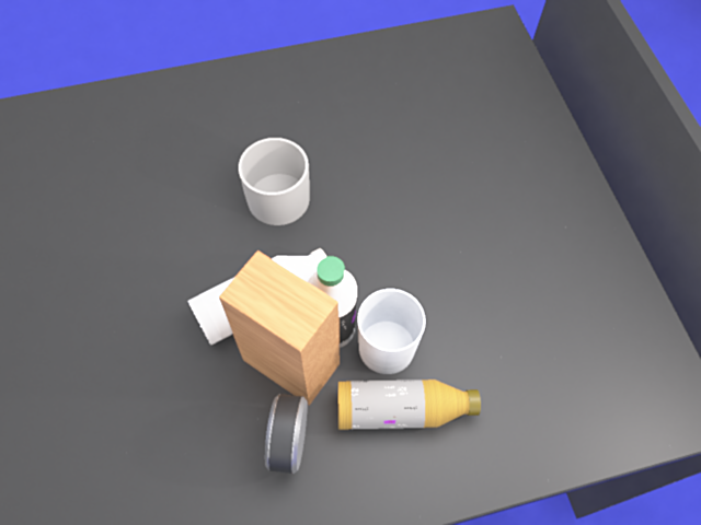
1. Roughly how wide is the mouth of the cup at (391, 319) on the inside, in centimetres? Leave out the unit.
7.4
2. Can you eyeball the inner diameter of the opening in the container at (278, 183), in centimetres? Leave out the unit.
8.5
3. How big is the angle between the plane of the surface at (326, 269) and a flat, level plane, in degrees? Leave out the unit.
0
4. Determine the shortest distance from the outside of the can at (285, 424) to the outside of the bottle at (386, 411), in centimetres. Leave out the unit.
3.7
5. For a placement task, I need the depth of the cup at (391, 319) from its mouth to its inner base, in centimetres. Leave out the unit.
8.9
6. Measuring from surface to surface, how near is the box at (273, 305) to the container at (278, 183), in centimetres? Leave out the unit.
14.3
